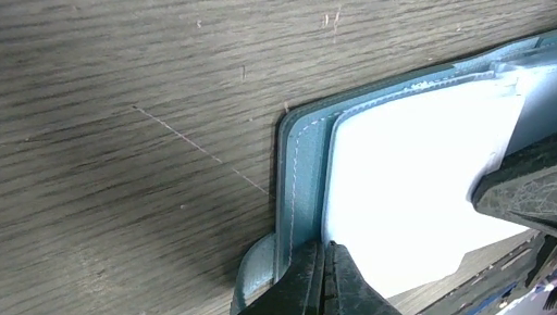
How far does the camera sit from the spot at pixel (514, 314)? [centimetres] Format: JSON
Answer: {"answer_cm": 42.5}
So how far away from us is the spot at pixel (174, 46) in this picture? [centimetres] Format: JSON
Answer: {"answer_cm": 8.7}
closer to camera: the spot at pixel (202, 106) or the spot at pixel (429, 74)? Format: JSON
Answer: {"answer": "spot at pixel (202, 106)"}
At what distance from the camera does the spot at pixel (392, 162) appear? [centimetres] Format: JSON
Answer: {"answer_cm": 13.5}
